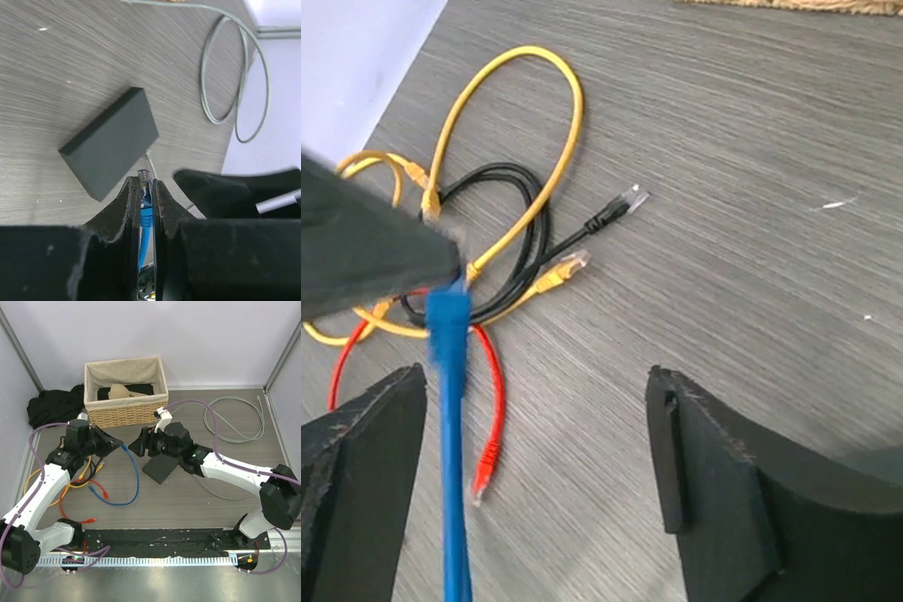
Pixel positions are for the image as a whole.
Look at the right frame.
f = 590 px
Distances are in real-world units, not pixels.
(1) I'm wondering how far the spot at pixel (x=663, y=462) is from the spot at pixel (x=500, y=52). Say it as you would aloud.
Solution: forty-four centimetres
(2) I'm wondering how far the spot at pixel (x=463, y=144) is from the spot at pixel (x=551, y=205). Say it as you would aloud.
Solution: twelve centimetres
(3) I'm wondering how far the spot at pixel (x=725, y=54) is from the spot at pixel (x=331, y=556). Say it as you would aloud.
Solution: thirty-seven centimetres
(4) i need the depth for the spot at pixel (x=725, y=54)
Say it as you would aloud.
Solution: thirty-eight centimetres
